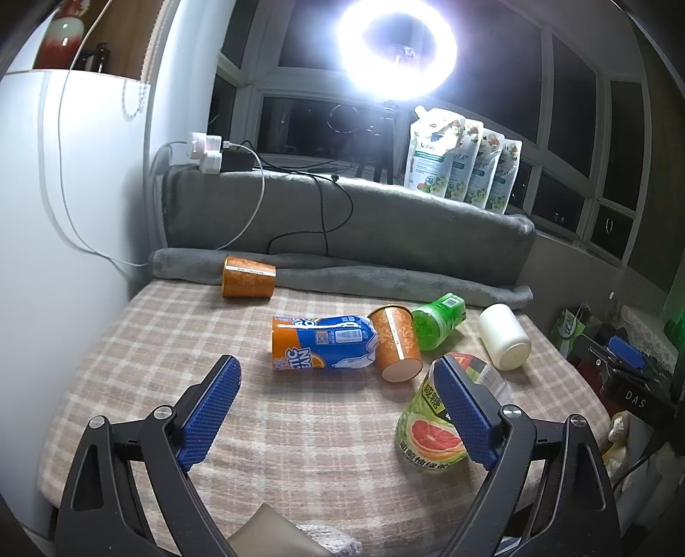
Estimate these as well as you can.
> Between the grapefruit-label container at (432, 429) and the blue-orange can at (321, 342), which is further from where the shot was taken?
The blue-orange can, I'd say.
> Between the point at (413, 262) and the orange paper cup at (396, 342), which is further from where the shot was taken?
The point at (413, 262), I'd say.
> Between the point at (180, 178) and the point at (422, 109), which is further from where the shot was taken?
The point at (422, 109), I'd say.
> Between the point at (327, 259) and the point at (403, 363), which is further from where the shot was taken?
The point at (327, 259), I'd say.
